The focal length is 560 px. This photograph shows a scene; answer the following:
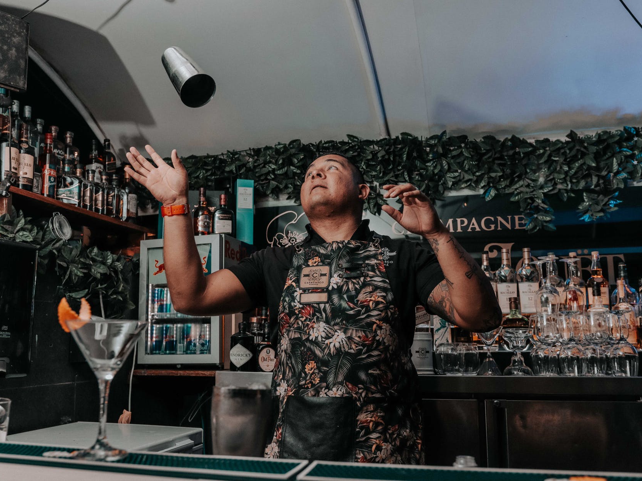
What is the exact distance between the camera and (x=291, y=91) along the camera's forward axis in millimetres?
3635

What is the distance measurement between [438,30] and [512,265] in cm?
150

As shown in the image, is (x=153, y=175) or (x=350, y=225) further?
(x=350, y=225)

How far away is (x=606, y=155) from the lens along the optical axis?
3.49 meters

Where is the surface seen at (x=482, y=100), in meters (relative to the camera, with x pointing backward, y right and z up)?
(-3.49, 1.00, 0.87)

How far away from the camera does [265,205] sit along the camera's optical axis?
405cm

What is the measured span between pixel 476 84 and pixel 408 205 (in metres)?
2.14

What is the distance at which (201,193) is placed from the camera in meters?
3.69

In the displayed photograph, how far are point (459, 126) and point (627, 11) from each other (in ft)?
3.60

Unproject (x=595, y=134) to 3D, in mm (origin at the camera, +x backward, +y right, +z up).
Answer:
(-3561, 1724, 670)

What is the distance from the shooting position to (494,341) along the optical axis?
9.19ft

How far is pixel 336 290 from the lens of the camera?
1.80m

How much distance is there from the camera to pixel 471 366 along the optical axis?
8.50 feet

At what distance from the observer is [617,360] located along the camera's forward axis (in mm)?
2348

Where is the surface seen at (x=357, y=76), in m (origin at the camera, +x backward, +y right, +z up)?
(-3.46, 0.22, 1.01)

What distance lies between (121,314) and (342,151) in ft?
5.82

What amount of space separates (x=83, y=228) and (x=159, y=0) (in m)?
1.36

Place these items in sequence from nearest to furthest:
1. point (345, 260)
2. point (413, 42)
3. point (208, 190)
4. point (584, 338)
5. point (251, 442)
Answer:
point (251, 442)
point (345, 260)
point (584, 338)
point (413, 42)
point (208, 190)

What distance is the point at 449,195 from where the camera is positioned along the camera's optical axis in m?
3.75

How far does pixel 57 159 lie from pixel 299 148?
1.55m

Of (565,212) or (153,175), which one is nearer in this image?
(153,175)

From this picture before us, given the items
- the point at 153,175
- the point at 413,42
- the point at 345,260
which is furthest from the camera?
the point at 413,42

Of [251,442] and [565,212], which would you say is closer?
[251,442]
